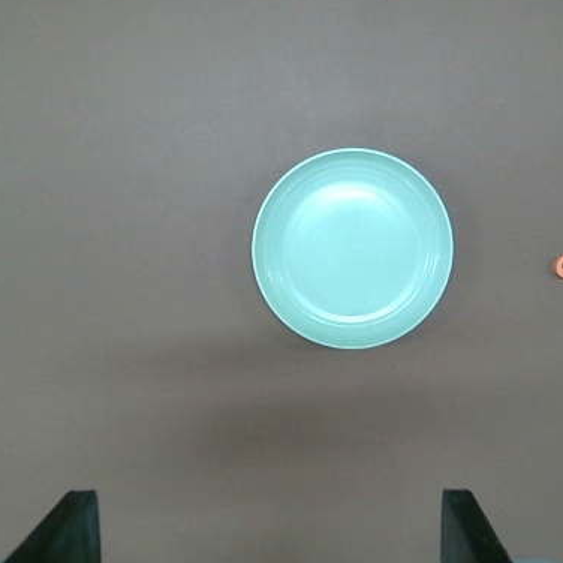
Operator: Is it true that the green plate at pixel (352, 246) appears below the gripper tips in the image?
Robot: no
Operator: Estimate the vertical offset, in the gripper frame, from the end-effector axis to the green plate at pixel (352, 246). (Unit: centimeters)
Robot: 6.2 up
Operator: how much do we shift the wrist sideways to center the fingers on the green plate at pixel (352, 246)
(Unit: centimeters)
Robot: 5.4 to the right
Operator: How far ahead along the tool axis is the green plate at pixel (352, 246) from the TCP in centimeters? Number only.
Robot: 43.3
